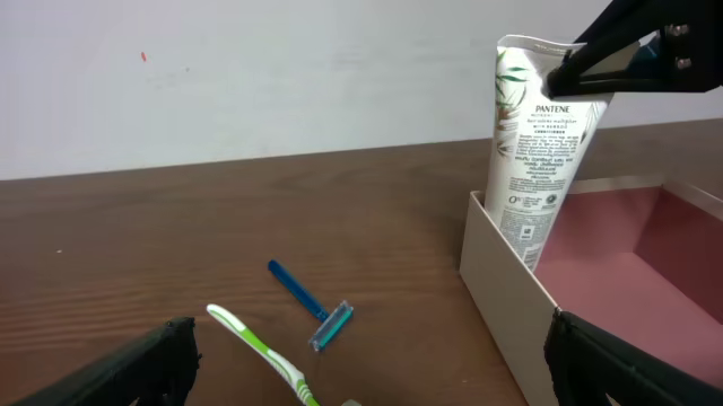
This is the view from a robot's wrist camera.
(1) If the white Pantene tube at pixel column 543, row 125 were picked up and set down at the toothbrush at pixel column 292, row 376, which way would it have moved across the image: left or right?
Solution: left
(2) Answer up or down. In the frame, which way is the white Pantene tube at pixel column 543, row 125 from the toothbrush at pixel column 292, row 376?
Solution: up
